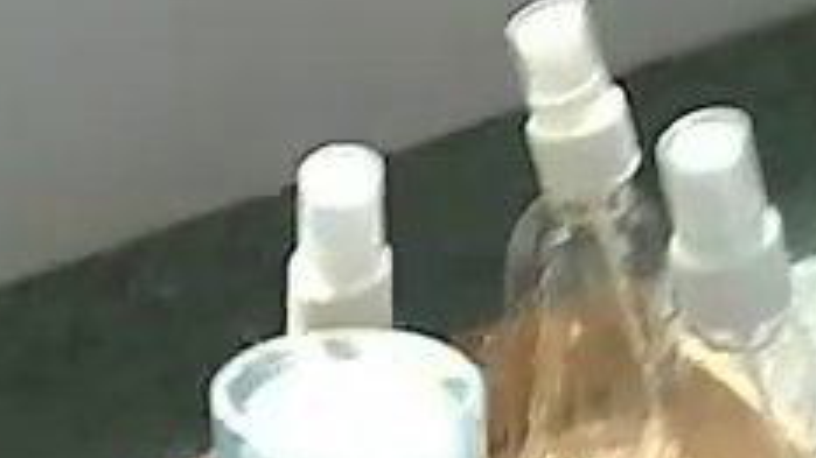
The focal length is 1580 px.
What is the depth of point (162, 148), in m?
0.53
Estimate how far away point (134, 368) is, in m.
0.50
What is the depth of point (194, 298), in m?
0.52
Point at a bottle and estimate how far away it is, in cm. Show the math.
Location: (337, 267)
Endpoints: (299, 239), (386, 239)
Size in the image = 386 - 299 = 87 px
True size ≈ 1.8 cm
Distance from the camera = focal length * true size / size in the image = 1580 * 1.8 / 87 = 32.7 cm
